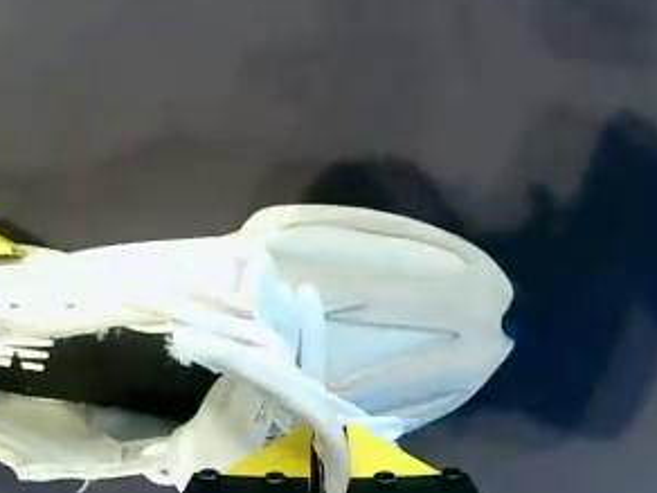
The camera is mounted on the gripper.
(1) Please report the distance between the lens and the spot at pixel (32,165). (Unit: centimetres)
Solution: Close to 21.8cm.
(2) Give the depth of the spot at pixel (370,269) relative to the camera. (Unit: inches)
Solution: 6.7in, roughly.
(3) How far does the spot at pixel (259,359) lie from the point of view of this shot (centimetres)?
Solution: It's roughly 11.0cm from the lens.
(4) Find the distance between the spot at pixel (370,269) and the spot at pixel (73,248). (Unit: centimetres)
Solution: Estimated: 15.6cm.
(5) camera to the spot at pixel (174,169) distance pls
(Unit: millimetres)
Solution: About 221mm from the camera.
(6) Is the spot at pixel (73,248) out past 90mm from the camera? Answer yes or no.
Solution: yes
